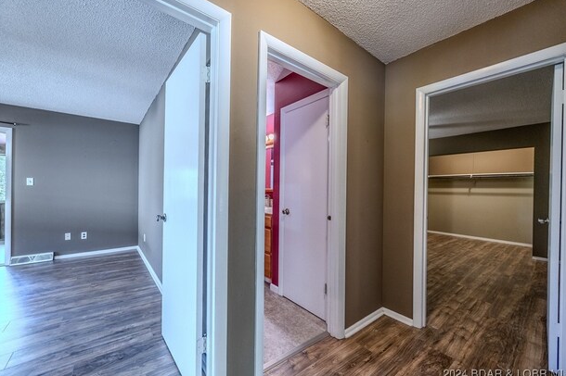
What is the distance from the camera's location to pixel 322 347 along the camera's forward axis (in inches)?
68.1

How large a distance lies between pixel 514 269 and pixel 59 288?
5.97 meters

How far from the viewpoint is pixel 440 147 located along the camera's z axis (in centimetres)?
584

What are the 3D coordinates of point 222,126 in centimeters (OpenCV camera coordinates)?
(-30, -31, 116)

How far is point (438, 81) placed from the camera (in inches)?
74.8

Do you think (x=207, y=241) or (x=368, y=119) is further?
(x=368, y=119)

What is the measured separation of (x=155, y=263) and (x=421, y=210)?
2958mm

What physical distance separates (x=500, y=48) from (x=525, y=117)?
11.5ft

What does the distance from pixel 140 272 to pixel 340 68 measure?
3.42 meters

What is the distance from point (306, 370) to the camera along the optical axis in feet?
4.95

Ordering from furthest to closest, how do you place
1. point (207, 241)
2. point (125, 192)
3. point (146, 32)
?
1. point (125, 192)
2. point (146, 32)
3. point (207, 241)

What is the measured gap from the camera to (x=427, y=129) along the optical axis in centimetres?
199

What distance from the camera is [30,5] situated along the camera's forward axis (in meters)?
1.48

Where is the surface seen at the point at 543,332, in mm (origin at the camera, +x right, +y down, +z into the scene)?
(2086, 1164, 1920)

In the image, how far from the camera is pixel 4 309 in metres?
2.15

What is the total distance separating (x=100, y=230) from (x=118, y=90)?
2.53 metres

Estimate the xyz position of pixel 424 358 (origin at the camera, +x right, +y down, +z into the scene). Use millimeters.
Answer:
(969, 1174, 1629)

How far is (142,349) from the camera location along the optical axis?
1.68 m

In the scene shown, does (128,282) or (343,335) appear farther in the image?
(128,282)

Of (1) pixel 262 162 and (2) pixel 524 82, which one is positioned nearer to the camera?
(1) pixel 262 162

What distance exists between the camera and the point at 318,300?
212 centimetres

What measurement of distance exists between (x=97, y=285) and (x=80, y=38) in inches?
101

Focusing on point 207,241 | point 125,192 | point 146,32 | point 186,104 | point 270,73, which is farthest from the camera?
point 125,192
